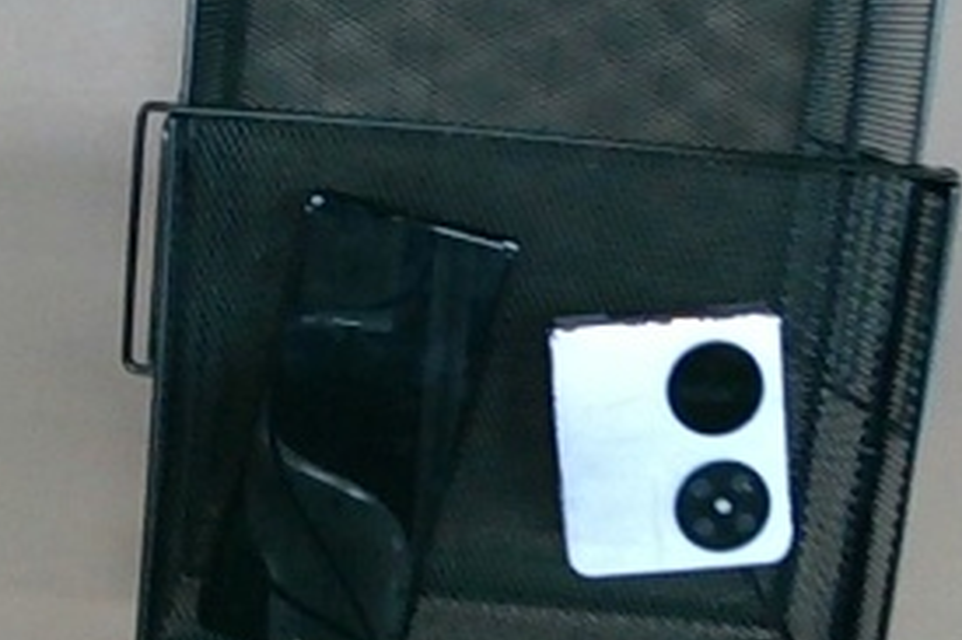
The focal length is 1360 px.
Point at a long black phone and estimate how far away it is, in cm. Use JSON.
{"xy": [351, 428], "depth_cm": 44.8}
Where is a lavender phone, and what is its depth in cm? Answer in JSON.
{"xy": [669, 445], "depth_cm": 44.3}
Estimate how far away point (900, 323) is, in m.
0.448
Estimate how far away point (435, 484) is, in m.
0.450
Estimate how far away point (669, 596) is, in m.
0.567
